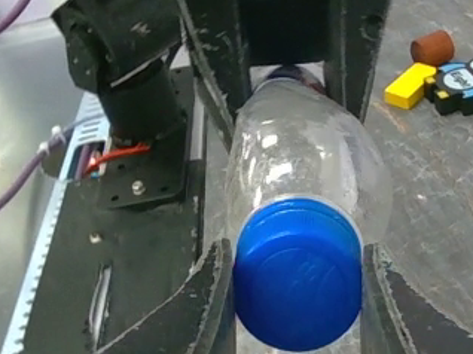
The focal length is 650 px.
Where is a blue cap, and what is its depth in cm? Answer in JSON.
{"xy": [298, 252], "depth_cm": 13.4}
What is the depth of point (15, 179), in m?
0.563
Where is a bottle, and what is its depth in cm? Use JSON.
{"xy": [307, 171], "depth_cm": 17.1}
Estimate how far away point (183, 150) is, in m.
0.537
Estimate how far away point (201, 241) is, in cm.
47.1
